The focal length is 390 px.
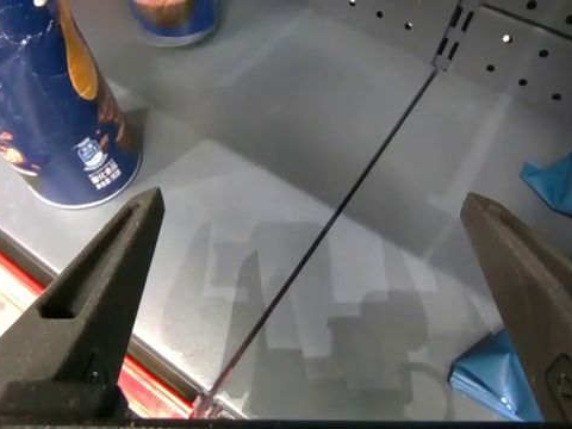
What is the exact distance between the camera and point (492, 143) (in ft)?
0.967

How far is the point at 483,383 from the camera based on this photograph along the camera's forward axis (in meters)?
0.198

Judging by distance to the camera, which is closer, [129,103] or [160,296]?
[160,296]

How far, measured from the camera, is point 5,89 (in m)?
0.160

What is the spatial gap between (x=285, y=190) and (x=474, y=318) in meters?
0.139

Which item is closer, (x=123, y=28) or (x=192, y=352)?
(x=192, y=352)

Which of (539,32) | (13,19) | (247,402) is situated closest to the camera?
(13,19)

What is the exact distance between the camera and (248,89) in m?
0.309

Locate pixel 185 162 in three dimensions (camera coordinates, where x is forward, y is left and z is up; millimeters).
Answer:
(271, 69, 36)

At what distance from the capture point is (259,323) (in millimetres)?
218

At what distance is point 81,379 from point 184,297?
15.1 cm

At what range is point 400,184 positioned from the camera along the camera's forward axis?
27.1 cm

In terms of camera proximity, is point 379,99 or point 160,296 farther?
point 379,99

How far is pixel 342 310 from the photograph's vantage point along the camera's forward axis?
0.224 metres

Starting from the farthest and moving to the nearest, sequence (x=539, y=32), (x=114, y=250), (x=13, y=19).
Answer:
(x=539, y=32) > (x=13, y=19) > (x=114, y=250)

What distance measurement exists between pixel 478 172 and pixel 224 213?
0.182 m

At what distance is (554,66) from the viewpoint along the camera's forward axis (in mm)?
277

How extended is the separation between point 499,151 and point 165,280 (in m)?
0.252

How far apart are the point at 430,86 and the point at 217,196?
7.85 inches

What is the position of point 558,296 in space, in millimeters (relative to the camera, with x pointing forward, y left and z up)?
(84, -59, -18)

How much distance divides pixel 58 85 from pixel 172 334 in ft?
0.435

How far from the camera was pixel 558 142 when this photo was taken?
29.3 cm

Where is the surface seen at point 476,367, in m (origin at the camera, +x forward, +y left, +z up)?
(0.201, -0.098, -0.079)
